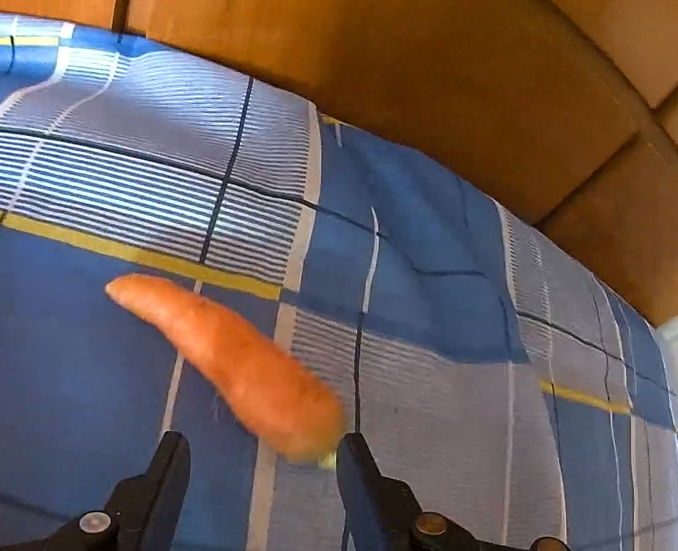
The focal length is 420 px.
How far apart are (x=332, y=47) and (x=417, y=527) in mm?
263

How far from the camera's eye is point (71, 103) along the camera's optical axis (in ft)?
0.591

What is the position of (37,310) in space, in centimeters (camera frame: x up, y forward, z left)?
(-1.0, 12.5, 11.0)

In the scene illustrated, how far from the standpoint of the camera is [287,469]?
0.144m

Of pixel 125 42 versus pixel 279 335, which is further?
pixel 125 42

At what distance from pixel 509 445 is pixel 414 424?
62 millimetres

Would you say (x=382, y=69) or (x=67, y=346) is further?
(x=382, y=69)

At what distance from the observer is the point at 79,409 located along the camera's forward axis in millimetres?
117

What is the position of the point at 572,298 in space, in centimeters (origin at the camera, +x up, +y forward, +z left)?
(-1.2, 31.1, -19.7)

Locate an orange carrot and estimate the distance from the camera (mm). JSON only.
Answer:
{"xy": [229, 366], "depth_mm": 139}

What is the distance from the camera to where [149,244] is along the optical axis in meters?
0.162

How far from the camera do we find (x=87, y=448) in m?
0.112

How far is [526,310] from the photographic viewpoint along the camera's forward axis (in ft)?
0.884

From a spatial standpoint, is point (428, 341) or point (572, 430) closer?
point (428, 341)

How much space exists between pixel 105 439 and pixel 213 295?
0.073 metres

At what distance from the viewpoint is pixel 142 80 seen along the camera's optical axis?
0.210 meters

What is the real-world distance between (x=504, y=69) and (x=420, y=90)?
0.212 ft

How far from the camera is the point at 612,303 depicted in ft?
1.201
